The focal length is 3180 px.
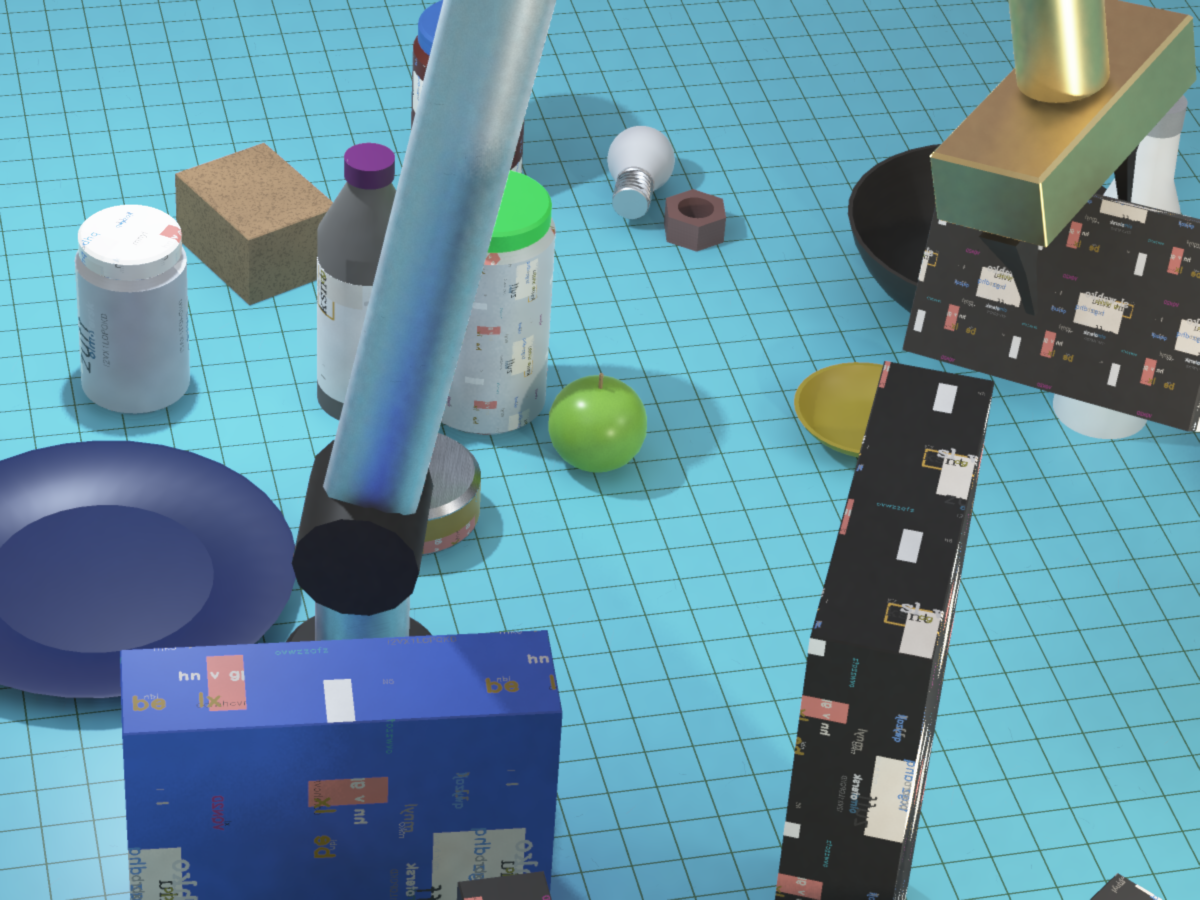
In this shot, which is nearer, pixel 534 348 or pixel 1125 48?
pixel 1125 48

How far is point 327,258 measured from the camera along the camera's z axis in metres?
1.889

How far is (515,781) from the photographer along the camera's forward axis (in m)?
1.558

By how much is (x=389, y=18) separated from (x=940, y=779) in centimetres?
83.9

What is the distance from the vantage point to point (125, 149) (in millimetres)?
2174

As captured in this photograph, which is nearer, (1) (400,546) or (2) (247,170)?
(1) (400,546)

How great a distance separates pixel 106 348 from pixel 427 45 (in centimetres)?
31.0

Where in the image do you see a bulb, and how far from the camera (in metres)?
(638, 168), 2.130 metres

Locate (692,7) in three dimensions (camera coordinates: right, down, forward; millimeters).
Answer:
(69, -329, 2364)

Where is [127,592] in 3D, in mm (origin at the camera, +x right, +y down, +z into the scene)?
(-270, 81, 1817)

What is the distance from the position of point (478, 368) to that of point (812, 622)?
25.8cm

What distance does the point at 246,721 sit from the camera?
1.515 meters

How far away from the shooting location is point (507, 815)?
1573mm

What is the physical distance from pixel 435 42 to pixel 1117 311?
0.352m

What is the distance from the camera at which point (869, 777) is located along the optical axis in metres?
1.366

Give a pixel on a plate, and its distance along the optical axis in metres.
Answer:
(130,561), 1.838 metres

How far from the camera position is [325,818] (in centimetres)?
155.7

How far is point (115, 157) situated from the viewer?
2.166 meters

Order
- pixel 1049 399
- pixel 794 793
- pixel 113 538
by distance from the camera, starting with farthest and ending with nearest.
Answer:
pixel 1049 399 > pixel 113 538 > pixel 794 793
